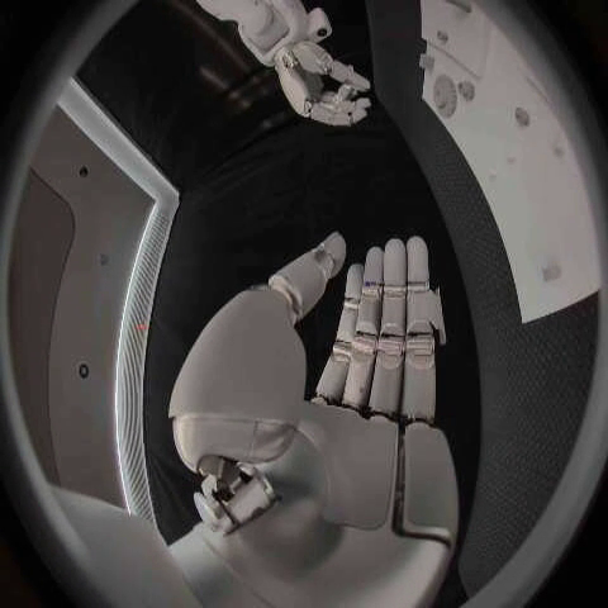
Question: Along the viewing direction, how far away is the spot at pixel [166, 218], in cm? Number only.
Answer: 119.8

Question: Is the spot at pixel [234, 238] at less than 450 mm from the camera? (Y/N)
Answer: N

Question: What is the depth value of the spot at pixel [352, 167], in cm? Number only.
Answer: 72.9

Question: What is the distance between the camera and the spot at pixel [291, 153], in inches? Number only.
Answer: 36.1

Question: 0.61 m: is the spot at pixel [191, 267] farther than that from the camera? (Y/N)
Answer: Y

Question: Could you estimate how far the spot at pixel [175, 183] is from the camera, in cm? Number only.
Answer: 121.5

